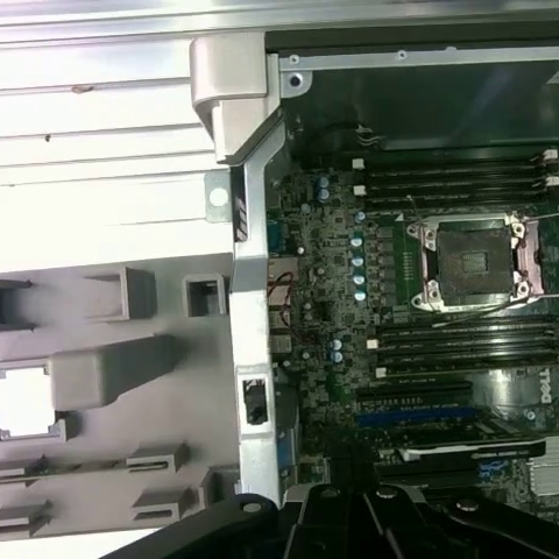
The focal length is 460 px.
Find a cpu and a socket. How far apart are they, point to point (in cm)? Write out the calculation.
Cpu: pixel (25, 402), depth ≈ 34.5 cm
Socket: pixel (468, 263), depth ≈ 35.8 cm
Offset across the image ≈ 35.5 cm
Depth offset = 35.8 - 34.5 = 1.3 cm
Total distance = √(offset across the image² + depth offset²) = √(35.5² + 1.3²) = 35.5 cm
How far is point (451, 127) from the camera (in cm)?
32.7
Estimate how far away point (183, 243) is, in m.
0.373
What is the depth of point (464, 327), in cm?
35.7
